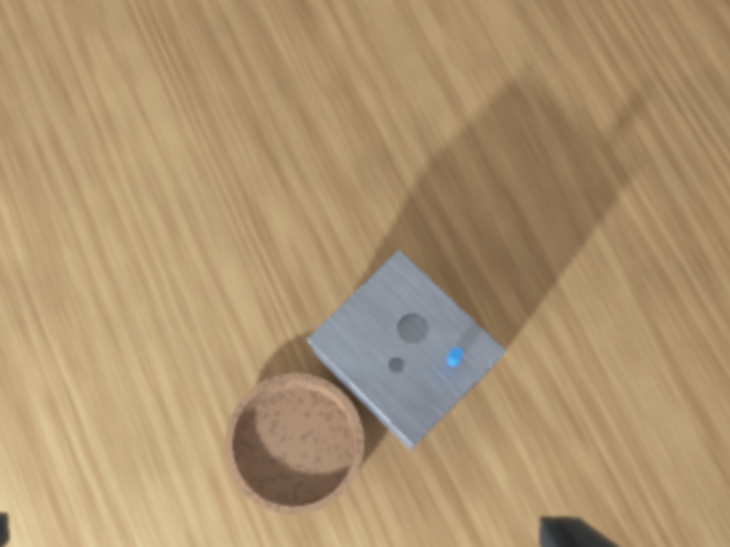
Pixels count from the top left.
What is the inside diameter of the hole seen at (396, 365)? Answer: about 9 millimetres
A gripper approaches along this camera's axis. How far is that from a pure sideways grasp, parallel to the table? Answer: about 75 degrees
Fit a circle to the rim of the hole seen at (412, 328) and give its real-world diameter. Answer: about 17 millimetres
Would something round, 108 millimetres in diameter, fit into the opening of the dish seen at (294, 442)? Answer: no
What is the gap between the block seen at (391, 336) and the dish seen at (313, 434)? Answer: about 5 millimetres
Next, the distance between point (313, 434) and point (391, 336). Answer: about 89 millimetres
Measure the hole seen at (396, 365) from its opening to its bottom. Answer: about 7 millimetres
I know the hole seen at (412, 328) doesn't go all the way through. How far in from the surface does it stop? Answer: about 8 millimetres
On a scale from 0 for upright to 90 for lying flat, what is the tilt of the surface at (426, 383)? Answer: about 90 degrees
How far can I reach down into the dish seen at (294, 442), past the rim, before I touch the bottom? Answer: about 12 millimetres
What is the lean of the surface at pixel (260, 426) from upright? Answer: about 90 degrees
